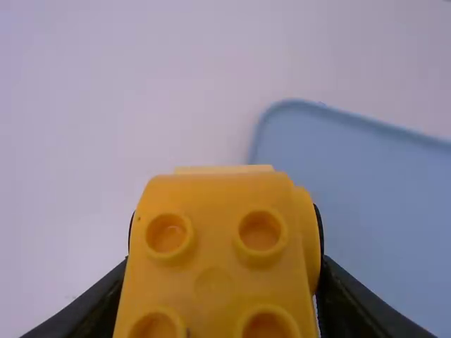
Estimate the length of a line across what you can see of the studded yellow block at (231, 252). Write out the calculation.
Actual size ≈ 5.2 cm
Endpoints: (130, 252), (319, 252)
Apparent size = 319 - 130 = 189 px
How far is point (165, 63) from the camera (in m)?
0.240
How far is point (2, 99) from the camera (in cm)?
21.8
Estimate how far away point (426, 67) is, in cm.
26.0
